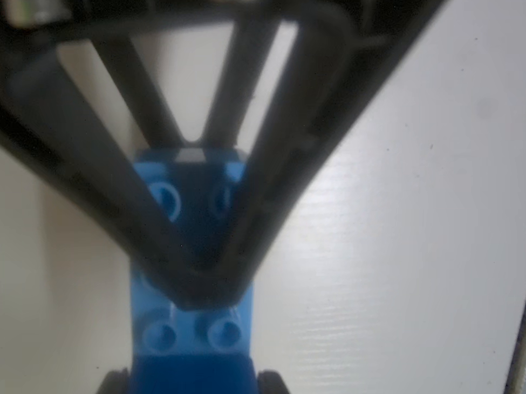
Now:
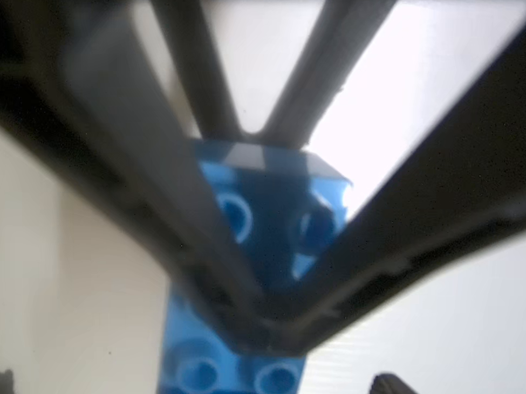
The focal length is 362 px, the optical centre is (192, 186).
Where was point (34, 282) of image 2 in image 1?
[20, 306]
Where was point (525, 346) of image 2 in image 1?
[480, 311]
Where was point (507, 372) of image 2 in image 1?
[469, 339]
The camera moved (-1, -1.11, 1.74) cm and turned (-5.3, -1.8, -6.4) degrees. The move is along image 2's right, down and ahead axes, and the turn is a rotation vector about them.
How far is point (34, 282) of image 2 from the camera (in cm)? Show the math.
Same point in image 1: (20, 306)
Lens distortion: small, but non-square pixels can throw off triangulation
Depth ≈ 15.1 cm
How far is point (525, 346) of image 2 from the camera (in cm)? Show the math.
Same point in image 1: (480, 311)
Lens distortion: small, but non-square pixels can throw off triangulation
Depth ≈ 17.8 cm
